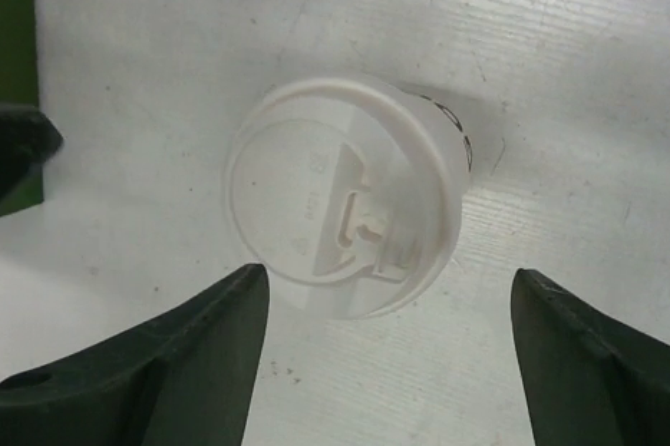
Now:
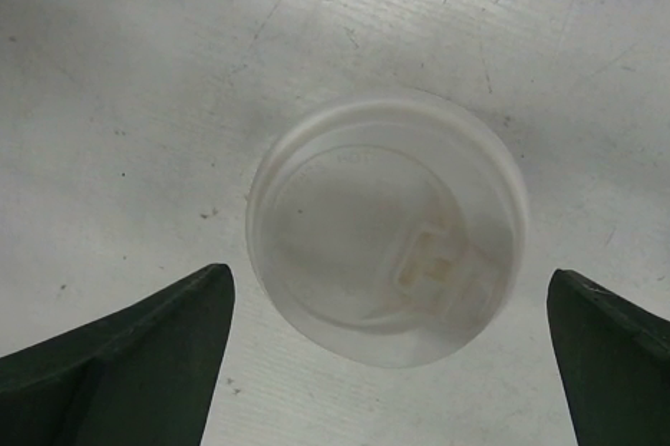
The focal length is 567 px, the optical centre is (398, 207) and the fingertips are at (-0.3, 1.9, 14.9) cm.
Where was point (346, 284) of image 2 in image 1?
[298, 245]
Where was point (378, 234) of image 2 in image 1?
[315, 198]
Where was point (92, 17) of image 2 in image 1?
[159, 63]
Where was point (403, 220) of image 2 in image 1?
[334, 184]
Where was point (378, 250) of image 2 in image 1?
[318, 211]
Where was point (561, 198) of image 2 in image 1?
[570, 177]
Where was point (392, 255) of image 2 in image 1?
[330, 216]
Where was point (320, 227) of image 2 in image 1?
[271, 196]
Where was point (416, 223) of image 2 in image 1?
[345, 186]
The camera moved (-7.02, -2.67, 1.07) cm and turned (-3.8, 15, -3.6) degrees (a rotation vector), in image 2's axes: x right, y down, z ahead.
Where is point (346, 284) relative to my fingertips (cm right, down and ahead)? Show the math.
Same point in image 1: (298, 245)
Lens distortion: small
Without the rotation = (298, 245) rotated by (3.8, -15, 3.6) degrees = (133, 197)
Shift in x = 133 - 346 = -213 px
Pixels from centre = 133 - 398 = -265 px
Depth = (focal length * move right - pixels from centre * move ahead) / shift = (567 * (-7.02) - (-265) * 1.07) / (-213) = (-3980.34 - (-283.55)) / (-213) = -3696.79 / (-213) = 17.4 cm
Right of the camera = (x - centre x) * depth / focal length = (346 - 398) * 17.4 / 567 = -1.6 cm
Down from the camera = (y - centre y) * depth / focal length = (284 - 207) * 17.4 / 567 = 2.4 cm
Offset = (right, down, depth) - fingertips = (-1.6, 2.4, 17.4) - (-0.3, 1.9, 14.9) = (-1.3, 0.5, 2.5) cm
Between the fingers? no
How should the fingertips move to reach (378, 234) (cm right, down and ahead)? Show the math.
Same point in image 1: (315, 198)
Lens distortion: small
Without the rotation = (315, 198) rotated by (3.8, -15, 3.6) degrees = (155, 147)
Shift in x = 155 - 378 = -223 px
Pixels from centre = 155 - 398 = -243 px
Depth = (focal length * move right - pixels from centre * move ahead) / shift = (567 * (-7.02) - (-243) * 1.07) / (-223) = (-3980.34 - (-260.01)) / (-223) = -3720.33 / (-223) = 16.7 cm
Right of the camera = (x - centre x) * depth / focal length = (378 - 398) * 16.7 / 567 = -0.6 cm
Down from the camera = (y - centre y) * depth / focal length = (234 - 207) * 16.7 / 567 = 0.8 cm
Offset = (right, down, depth) - fingertips = (-0.6, 0.8, 16.7) - (-0.3, 1.9, 14.9) = (-0.3, -1.1, 1.8) cm
Between the fingers? no
